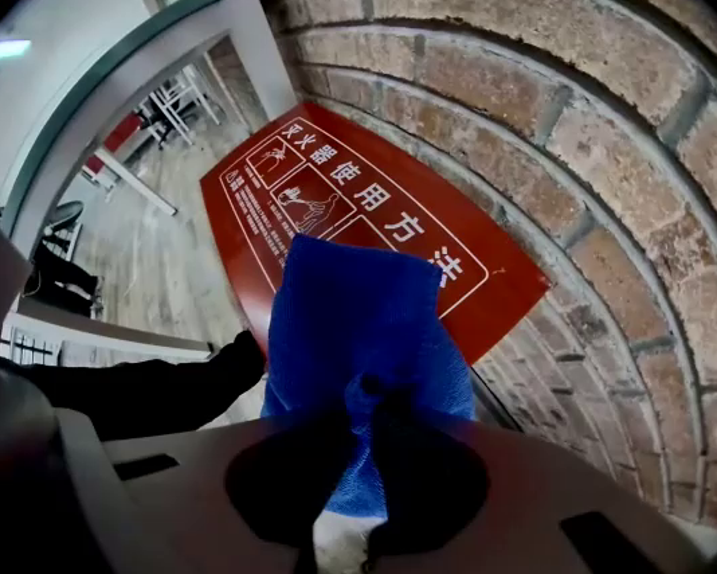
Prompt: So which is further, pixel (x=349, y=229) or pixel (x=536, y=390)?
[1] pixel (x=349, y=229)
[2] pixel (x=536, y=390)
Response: [2] pixel (x=536, y=390)

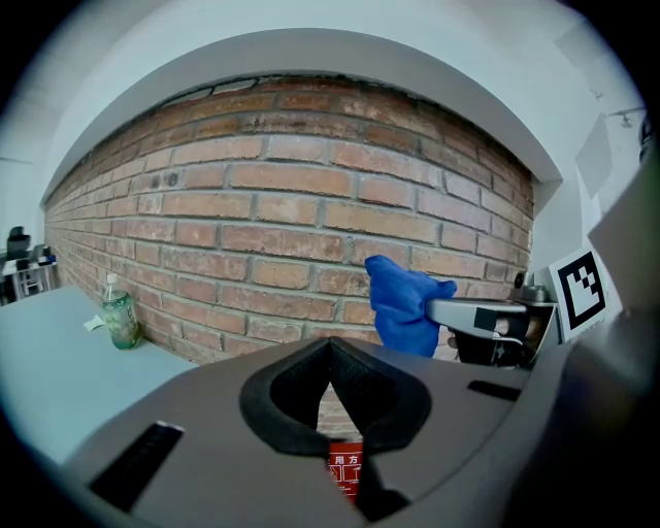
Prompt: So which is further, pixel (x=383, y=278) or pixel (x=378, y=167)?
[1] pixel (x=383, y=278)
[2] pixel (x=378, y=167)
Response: [2] pixel (x=378, y=167)

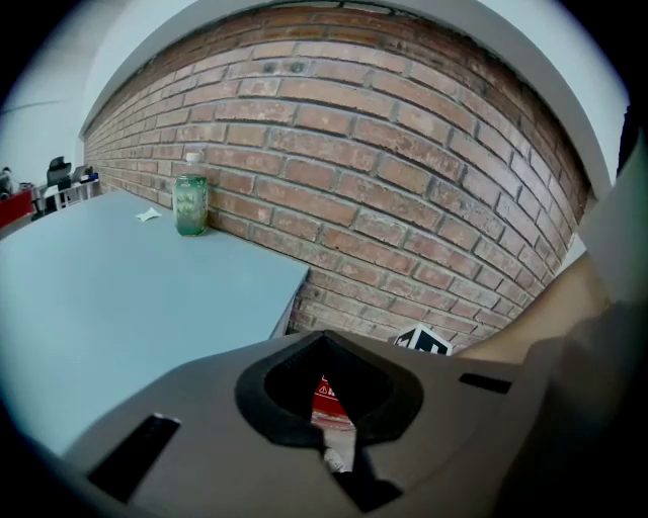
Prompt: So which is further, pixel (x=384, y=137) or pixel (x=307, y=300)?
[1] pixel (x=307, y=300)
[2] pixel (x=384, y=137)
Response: [1] pixel (x=307, y=300)

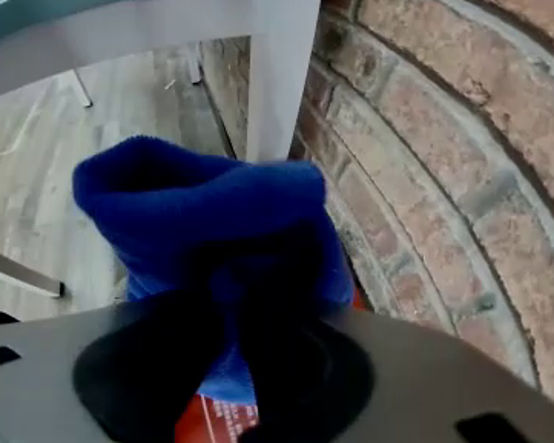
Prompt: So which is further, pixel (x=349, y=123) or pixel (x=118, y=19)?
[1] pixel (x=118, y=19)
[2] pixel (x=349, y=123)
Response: [2] pixel (x=349, y=123)

